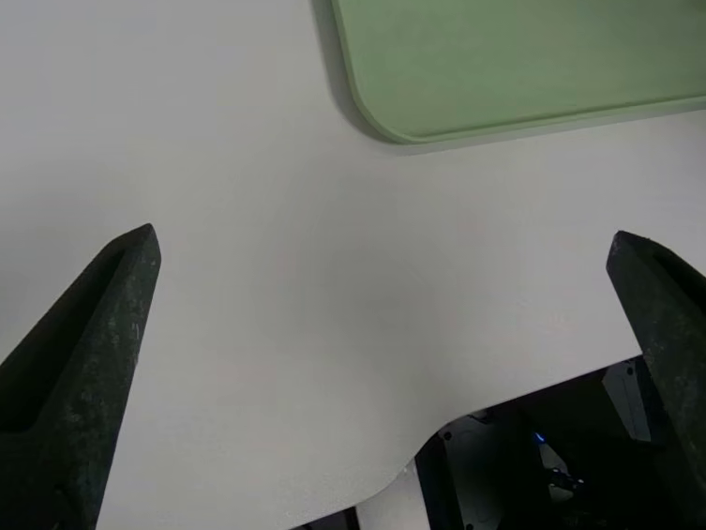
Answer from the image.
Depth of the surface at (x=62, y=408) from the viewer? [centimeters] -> 7.7 cm.
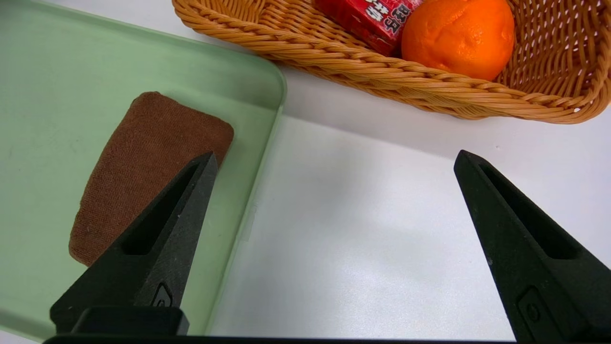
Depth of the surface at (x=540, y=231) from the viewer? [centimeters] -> 7.9 cm.
